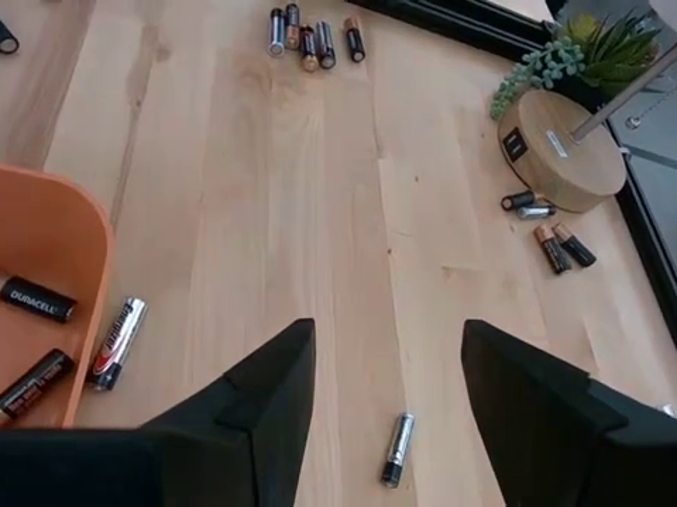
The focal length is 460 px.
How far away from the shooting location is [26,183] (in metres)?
0.198

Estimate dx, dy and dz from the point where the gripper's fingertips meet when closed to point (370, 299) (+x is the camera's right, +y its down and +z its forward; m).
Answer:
(0.010, 0.013, 0.213)

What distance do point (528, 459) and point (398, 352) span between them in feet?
0.783

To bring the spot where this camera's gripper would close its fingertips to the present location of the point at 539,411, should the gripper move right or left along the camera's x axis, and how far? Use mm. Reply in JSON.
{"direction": "right", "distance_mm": 19}

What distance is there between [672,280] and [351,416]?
1.184 feet

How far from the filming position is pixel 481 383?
0.092 meters

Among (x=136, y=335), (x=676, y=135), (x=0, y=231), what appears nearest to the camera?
(x=0, y=231)

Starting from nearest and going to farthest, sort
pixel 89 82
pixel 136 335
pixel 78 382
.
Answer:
1. pixel 78 382
2. pixel 136 335
3. pixel 89 82

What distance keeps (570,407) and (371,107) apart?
387 mm

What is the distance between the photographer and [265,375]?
75 mm

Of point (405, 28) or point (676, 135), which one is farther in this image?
point (676, 135)

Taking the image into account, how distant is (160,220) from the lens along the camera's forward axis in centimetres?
29.2

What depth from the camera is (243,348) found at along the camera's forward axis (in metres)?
0.273

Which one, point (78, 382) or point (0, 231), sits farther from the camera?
point (0, 231)

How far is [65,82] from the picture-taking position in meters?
0.313

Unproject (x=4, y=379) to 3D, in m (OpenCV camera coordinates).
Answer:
(-0.160, 0.061, 0.222)

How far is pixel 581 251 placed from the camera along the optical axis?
0.417 meters

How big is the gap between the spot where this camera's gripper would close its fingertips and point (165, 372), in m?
0.184

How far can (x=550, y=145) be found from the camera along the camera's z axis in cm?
44.0

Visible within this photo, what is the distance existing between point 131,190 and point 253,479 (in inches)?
10.69

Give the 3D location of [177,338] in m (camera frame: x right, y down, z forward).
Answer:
(-0.092, 0.048, 0.262)

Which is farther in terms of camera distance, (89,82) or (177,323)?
(89,82)

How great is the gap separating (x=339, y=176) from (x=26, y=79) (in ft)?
0.726

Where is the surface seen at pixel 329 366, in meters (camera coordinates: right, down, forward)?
(-0.006, 0.071, 0.287)

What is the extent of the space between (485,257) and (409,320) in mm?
104

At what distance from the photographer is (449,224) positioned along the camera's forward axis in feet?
1.266

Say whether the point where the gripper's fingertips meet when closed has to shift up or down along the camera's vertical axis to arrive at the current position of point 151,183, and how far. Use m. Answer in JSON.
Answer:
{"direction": "up", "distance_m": 0.064}
